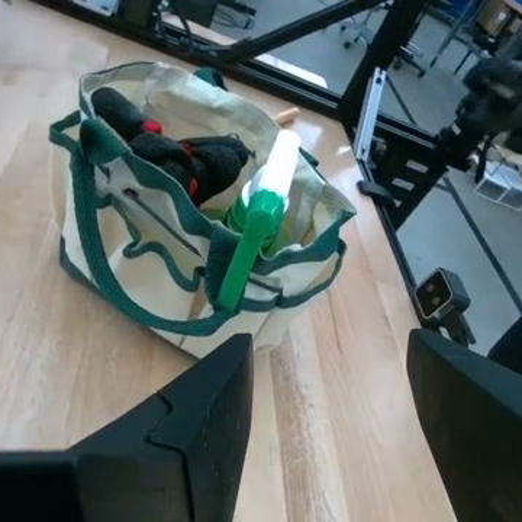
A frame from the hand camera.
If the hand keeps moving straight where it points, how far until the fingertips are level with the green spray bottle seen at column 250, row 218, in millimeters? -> approx. 105 mm
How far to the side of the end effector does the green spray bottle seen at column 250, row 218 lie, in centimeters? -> 2.5 cm left
